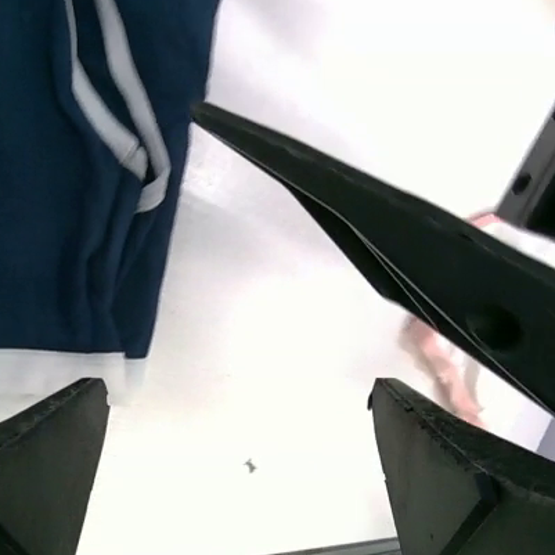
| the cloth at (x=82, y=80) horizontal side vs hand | Left |
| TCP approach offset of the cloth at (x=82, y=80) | 4.1 in |
